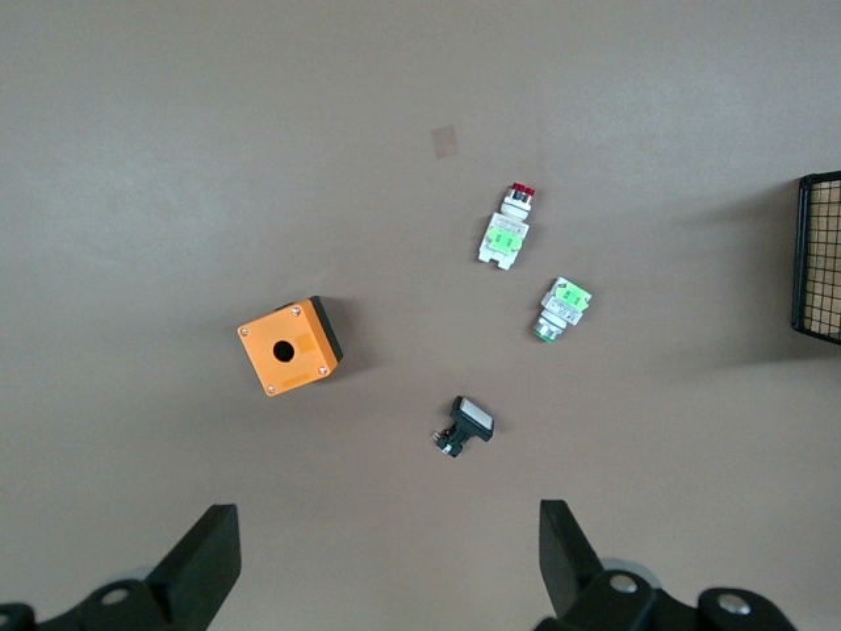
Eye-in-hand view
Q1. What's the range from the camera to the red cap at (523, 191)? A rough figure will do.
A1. 50 centimeters

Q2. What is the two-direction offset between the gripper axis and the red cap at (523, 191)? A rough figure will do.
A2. Right by 11 centimeters, up by 16 centimeters

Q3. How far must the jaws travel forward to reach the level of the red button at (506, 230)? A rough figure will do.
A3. 35 centimeters

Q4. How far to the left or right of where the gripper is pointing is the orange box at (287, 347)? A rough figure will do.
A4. Left by 13 centimeters

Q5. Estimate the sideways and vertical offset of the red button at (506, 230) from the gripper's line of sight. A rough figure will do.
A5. Right by 9 centimeters, up by 12 centimeters

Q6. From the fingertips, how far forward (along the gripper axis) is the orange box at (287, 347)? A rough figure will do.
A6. 35 centimeters

